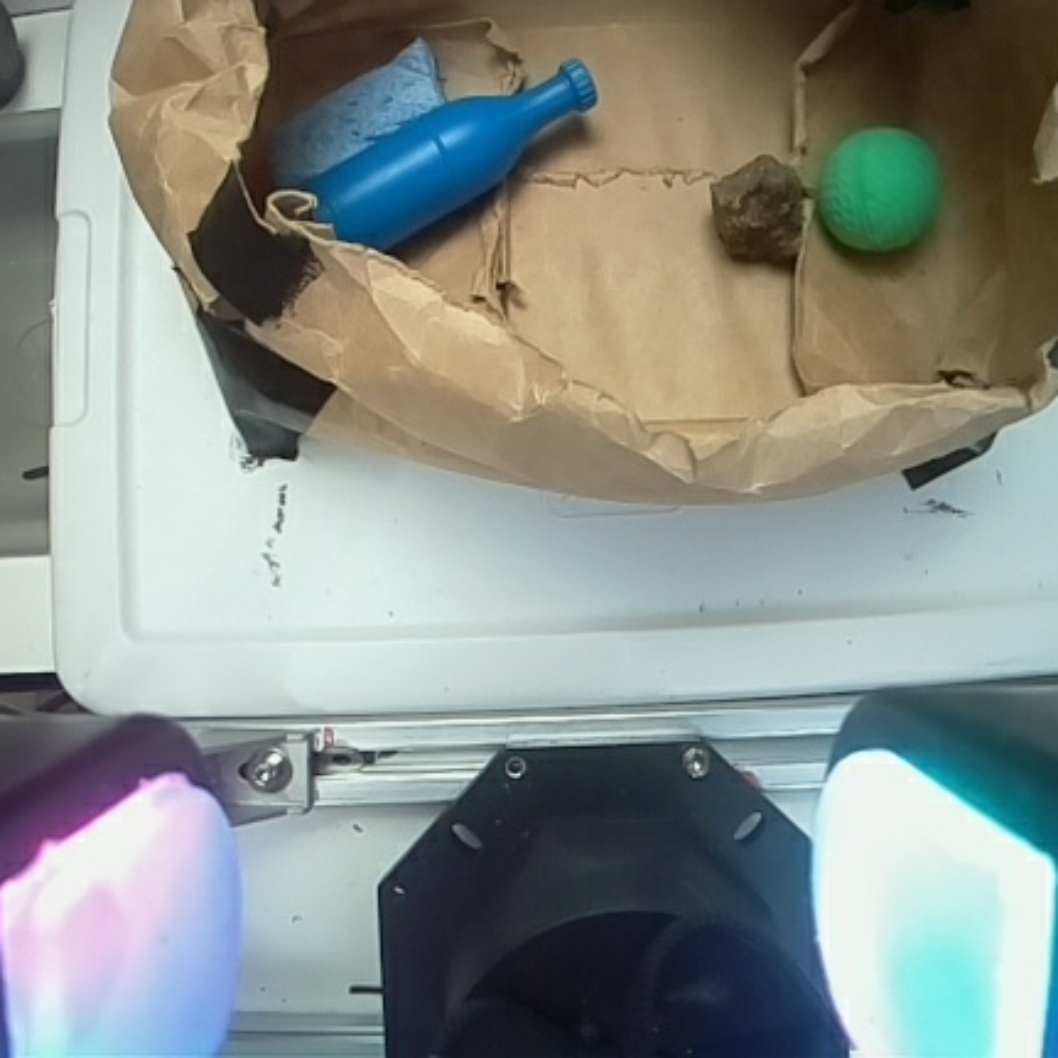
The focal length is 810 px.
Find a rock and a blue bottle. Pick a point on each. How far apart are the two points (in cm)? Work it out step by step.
Rock: at (757, 204), depth ≈ 26.2 cm
Blue bottle: at (462, 148), depth ≈ 27.1 cm
Gap across the image ≈ 9.9 cm
Depth gap = 27.1 - 26.2 = 0.9 cm
Straight-line distance = √(gap across the image² + depth gap²) = √(9.9² + 0.9²) = 9.9 cm
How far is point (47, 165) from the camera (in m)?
0.341
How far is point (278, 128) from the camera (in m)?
0.285
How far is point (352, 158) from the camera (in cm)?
27.7
